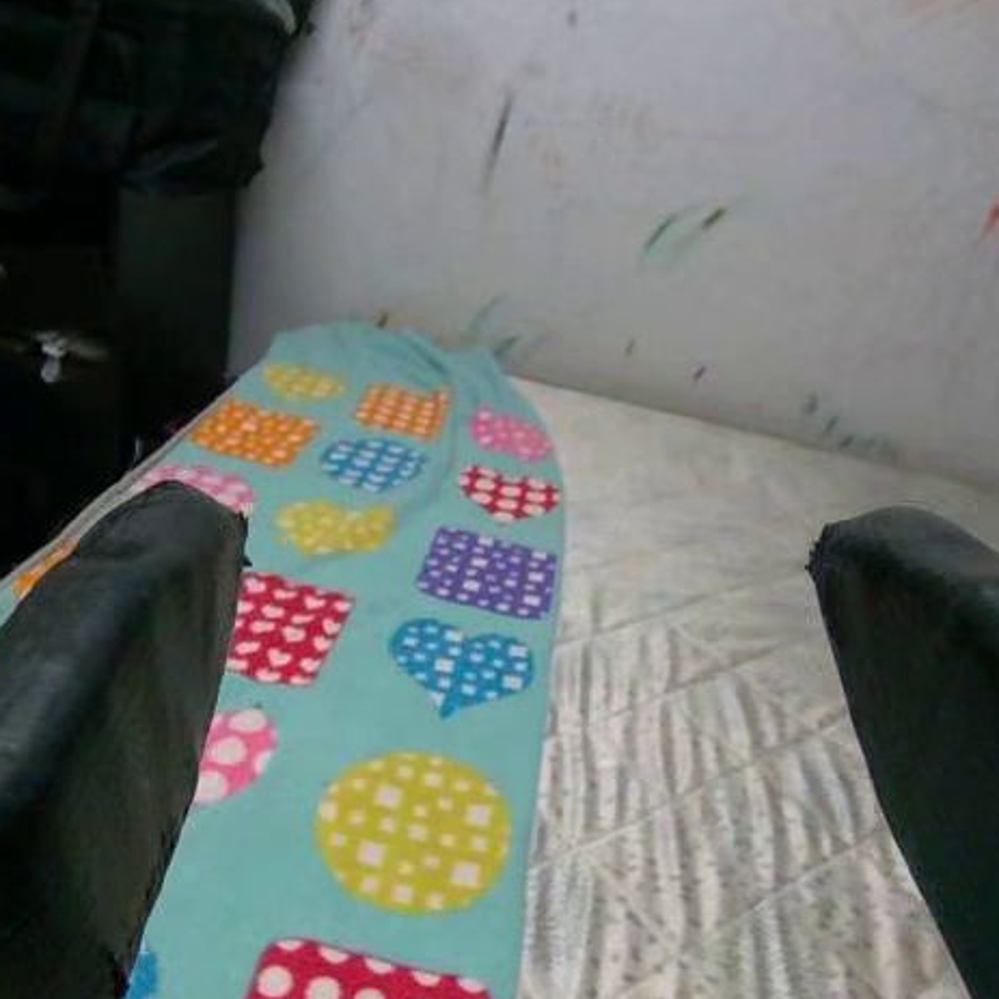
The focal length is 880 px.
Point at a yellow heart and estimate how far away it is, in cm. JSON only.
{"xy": [322, 529], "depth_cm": 87.3}
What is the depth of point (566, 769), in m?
0.65
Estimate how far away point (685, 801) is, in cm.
64.5
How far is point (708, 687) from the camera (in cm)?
77.1
